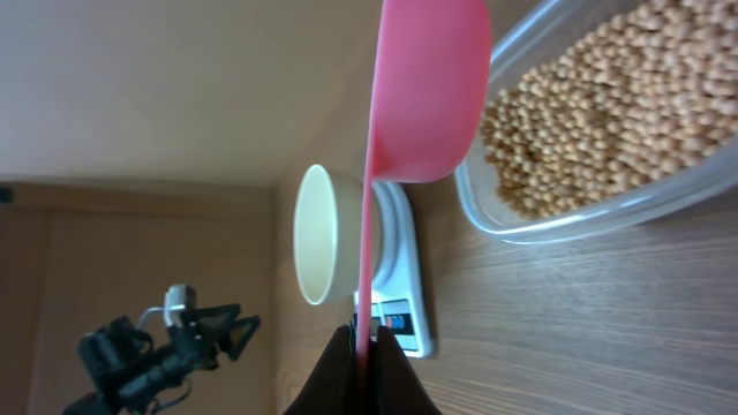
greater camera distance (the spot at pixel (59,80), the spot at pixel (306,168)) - The spot at pixel (306,168).
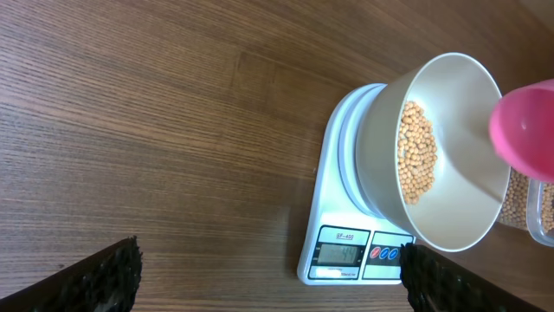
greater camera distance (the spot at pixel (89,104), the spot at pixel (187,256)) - The spot at pixel (187,256).
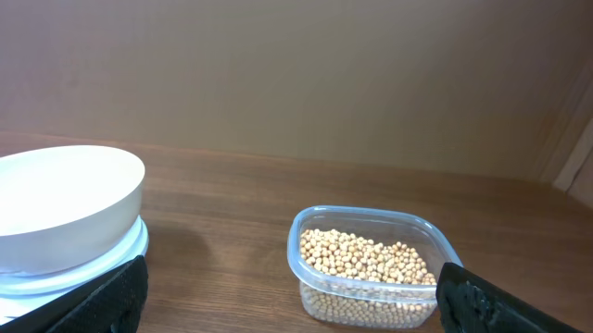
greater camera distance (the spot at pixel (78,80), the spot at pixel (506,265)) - The spot at pixel (78,80).
